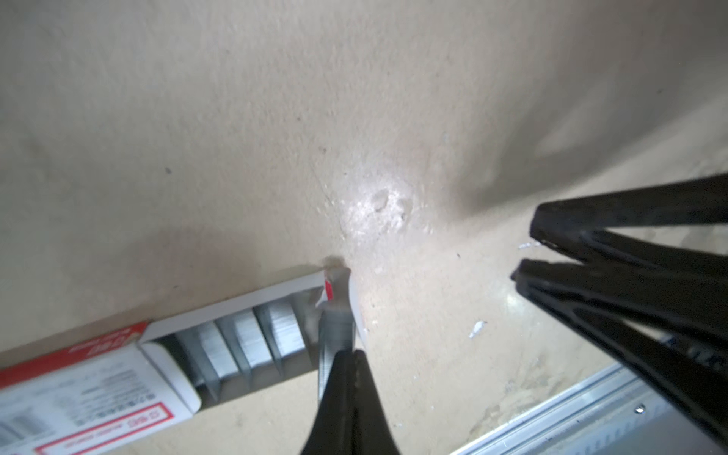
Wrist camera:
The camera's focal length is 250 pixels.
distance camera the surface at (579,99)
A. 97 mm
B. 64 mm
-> A
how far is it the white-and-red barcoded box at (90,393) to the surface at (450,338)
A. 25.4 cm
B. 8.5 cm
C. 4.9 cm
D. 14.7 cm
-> D
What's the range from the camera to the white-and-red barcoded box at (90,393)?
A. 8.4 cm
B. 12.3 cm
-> A
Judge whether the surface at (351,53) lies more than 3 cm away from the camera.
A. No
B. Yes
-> B
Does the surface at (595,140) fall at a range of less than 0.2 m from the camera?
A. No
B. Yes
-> B
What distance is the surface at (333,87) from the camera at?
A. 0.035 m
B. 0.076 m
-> B
